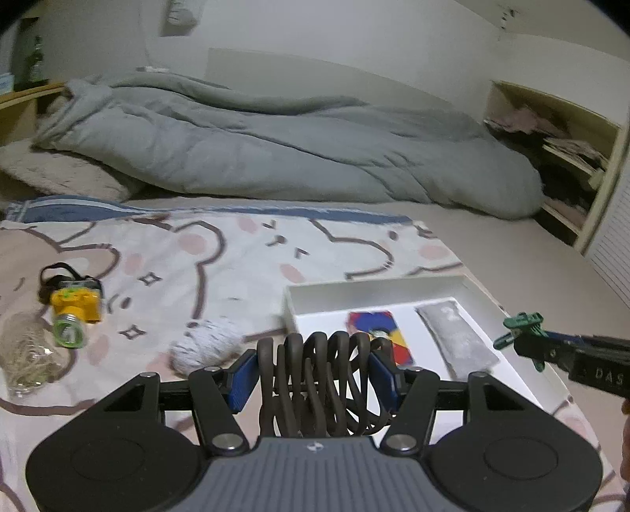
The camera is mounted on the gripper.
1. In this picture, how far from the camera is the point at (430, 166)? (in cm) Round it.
81 cm
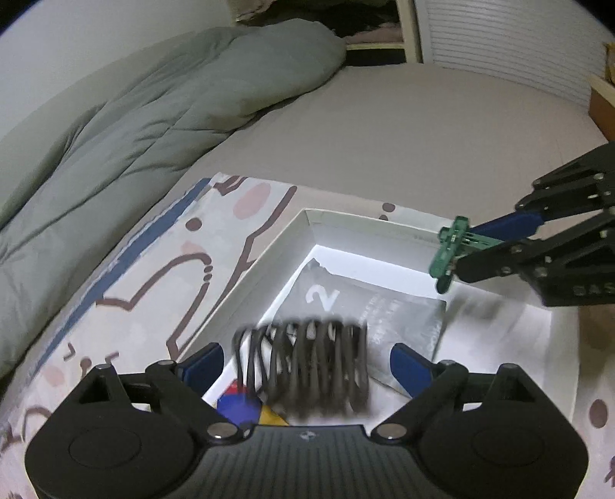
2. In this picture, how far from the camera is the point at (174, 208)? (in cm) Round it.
43 cm
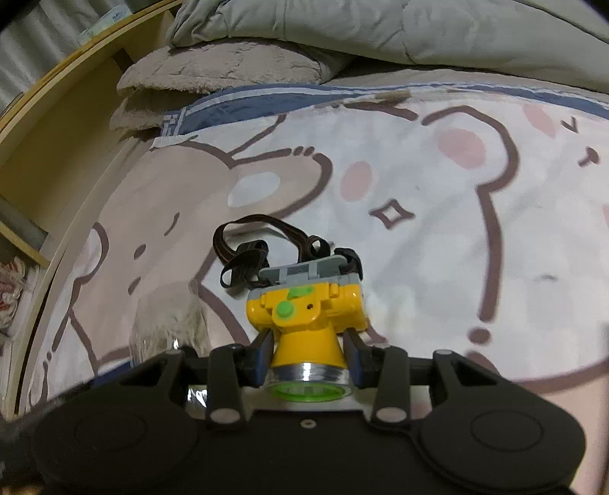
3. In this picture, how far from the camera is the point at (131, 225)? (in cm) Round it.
33 cm
